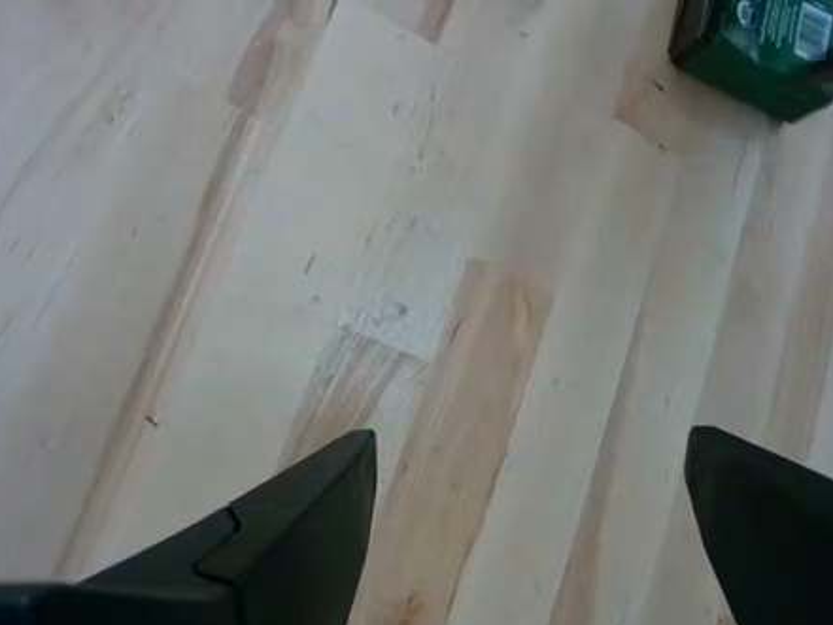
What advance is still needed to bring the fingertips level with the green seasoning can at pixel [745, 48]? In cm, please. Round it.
22 cm in the pointing direction.
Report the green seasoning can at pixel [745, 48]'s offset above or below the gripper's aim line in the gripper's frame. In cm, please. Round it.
You'd move 9 cm up.
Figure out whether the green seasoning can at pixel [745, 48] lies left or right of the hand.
The answer is right.
